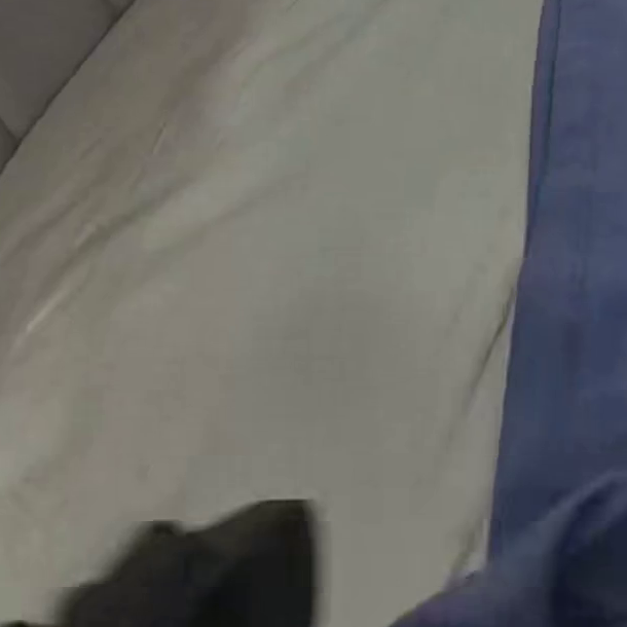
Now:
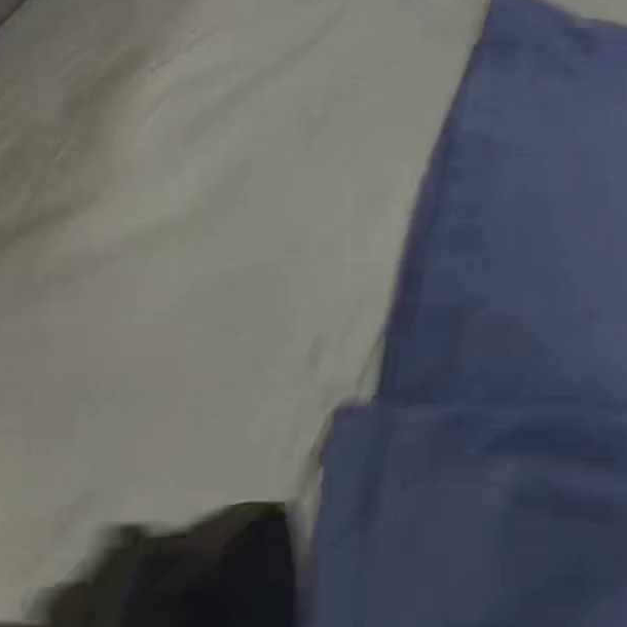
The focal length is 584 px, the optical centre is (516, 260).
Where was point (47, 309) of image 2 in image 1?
[153, 291]
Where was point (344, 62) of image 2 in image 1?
out of view
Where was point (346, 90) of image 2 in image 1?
[446, 21]
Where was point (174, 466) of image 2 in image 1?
[293, 431]
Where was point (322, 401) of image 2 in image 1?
[460, 332]
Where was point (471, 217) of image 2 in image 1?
[605, 111]
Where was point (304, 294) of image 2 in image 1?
[428, 221]
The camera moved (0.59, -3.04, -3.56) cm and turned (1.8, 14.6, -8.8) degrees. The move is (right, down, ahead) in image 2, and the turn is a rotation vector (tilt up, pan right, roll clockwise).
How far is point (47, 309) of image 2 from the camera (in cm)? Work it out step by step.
In image 1: (153, 291)
Lens distortion: too large to triangulate
Depth ≈ 20.7 cm
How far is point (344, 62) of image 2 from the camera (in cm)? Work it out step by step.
In image 1: out of view, so can't triangulate
Depth ≈ 32.7 cm
